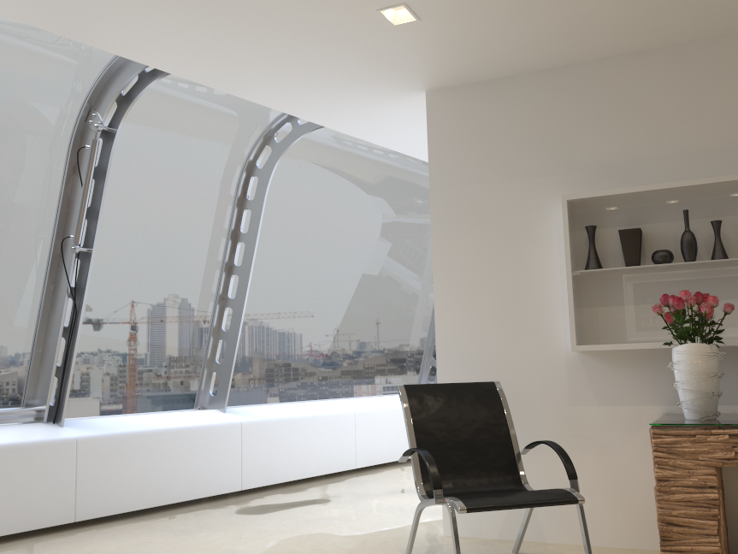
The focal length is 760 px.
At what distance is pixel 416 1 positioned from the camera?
3.85m

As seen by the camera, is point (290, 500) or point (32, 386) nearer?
point (32, 386)

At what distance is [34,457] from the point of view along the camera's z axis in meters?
5.11

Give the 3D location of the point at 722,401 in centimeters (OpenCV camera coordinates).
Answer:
(194, 68, 418)

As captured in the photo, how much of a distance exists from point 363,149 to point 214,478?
336cm

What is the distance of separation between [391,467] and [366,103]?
4324 mm

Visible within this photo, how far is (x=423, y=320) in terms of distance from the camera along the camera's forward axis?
9359 mm

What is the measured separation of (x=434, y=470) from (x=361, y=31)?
2374 millimetres

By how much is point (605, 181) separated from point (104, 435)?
153 inches

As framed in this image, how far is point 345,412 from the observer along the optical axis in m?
7.64

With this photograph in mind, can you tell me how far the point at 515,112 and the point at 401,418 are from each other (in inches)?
174

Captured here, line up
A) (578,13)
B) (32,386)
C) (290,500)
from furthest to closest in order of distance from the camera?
1. (290,500)
2. (32,386)
3. (578,13)

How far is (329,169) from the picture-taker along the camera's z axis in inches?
292

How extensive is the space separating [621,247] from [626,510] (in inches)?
59.0

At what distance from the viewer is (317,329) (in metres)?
7.89

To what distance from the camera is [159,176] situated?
6.08 m

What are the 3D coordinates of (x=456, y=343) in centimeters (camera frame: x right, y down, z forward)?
(56, 42, 486)

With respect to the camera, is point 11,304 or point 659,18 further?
point 11,304

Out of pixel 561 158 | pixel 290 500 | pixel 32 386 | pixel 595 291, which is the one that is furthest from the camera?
pixel 290 500

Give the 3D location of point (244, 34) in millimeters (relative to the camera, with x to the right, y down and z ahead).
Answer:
(-691, -1342, 4177)

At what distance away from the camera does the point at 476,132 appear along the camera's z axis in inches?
195

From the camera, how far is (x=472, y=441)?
4167 mm

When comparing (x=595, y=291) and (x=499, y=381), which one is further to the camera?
(x=499, y=381)
